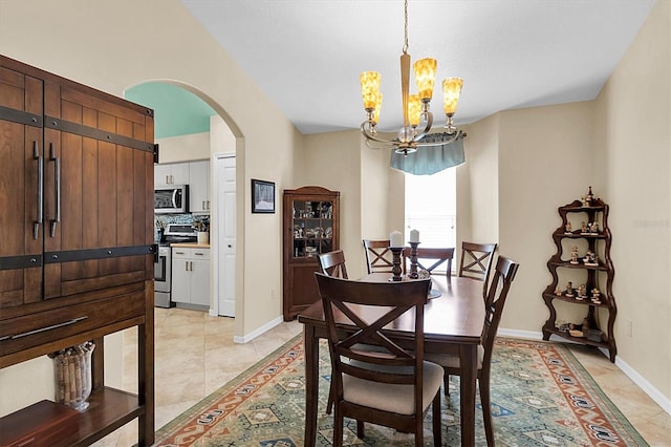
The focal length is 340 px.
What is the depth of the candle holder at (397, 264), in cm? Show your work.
Opposite edges: (396, 247), (395, 281)
True span: about 22.3 cm
Span in pixels = sqrt((396 - 395)^2 + (281 - 247)^2) = 34 px
Distance from the camera = focal length * true span / span in pixels = 340 * 22.3 / 34 = 223.0 cm
